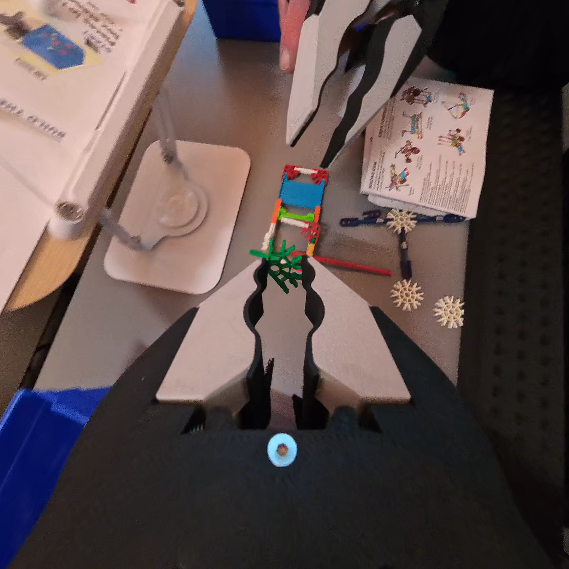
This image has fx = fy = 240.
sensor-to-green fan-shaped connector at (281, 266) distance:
5.8 inches.
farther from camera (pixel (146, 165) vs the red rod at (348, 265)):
Pixel (146, 165).
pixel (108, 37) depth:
6.9 inches.
